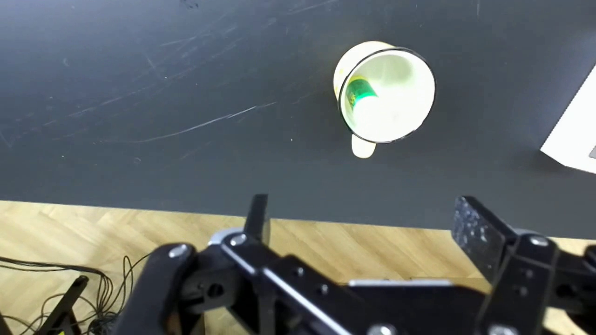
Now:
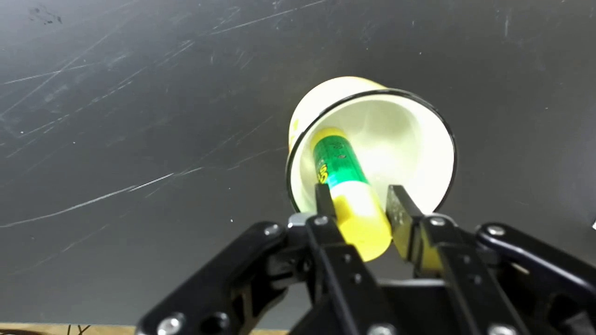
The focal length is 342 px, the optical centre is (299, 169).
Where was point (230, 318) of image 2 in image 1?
on the gripper
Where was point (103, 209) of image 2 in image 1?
[210, 130]
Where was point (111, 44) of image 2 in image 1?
[226, 21]
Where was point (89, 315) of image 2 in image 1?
[193, 205]
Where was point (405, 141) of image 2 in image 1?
[408, 82]
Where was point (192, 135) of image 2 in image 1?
[270, 80]
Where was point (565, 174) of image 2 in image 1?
[519, 110]
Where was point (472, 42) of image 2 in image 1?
[455, 18]
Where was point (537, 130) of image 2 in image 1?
[499, 78]
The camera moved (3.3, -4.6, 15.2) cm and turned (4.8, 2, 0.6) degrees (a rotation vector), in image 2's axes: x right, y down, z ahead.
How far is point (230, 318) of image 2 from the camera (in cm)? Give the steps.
Match in image 1: it moves with the camera, so can't triangulate
Depth by eye ≈ 8.3 cm
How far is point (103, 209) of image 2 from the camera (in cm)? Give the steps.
Match in image 1: (210, 130)
Lens distortion: small
Corrected for the turn = (210, 130) rotated by (-4.8, -2, -0.6) degrees = (197, 160)
Parallax in x = 197 - 103 = 94 px
Pixels from centre = 197 - 299 = -102 px
Depth = (focal length × move right - pixels from centre × move ahead) / parallax = (342 × 3.3 - (-102) × 15.2) / 94 = (1128.6 - (-1550.4)) / 94 = 2679 / 94 = 28.5 cm
